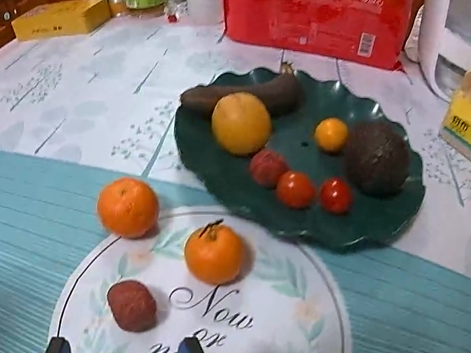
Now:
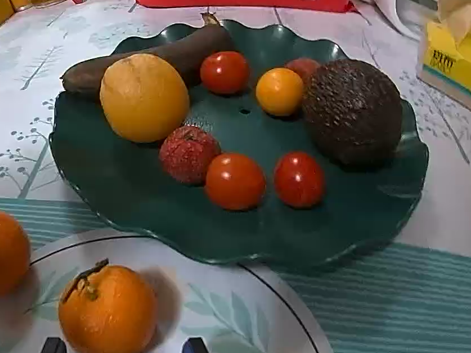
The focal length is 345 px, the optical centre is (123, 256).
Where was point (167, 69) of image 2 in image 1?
[261, 108]
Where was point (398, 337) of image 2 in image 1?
[387, 304]
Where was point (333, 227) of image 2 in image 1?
[353, 228]
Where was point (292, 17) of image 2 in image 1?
[349, 72]
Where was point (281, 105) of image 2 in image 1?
[330, 145]
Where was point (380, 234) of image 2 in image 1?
[382, 236]
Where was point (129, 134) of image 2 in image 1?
[230, 147]
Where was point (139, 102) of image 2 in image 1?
[240, 127]
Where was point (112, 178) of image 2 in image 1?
[216, 174]
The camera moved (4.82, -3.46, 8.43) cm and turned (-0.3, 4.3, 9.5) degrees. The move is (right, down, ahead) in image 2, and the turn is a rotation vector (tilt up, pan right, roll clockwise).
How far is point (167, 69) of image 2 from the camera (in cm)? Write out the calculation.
Same point in image 1: (261, 108)
Lens distortion: too large to triangulate
Depth by eye ≈ 16.5 cm
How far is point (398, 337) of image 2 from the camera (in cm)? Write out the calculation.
Same point in image 1: (387, 304)
Lens distortion: too large to triangulate
Depth by eye ≈ 11.7 cm
